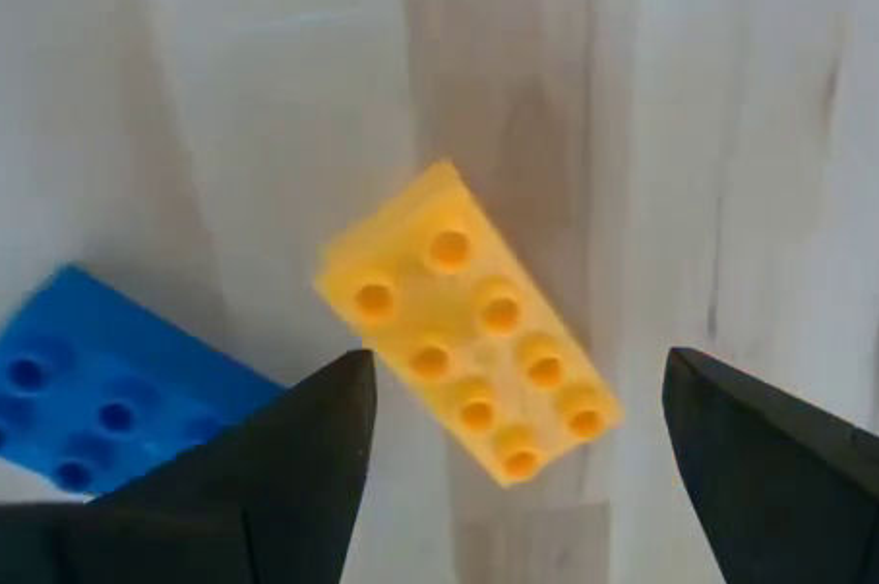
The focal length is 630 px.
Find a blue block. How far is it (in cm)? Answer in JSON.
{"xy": [90, 383], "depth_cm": 11.6}
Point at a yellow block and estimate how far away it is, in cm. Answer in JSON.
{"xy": [469, 323], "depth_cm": 11.5}
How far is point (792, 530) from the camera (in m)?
0.071
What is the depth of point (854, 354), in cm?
16.3
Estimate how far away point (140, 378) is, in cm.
11.8
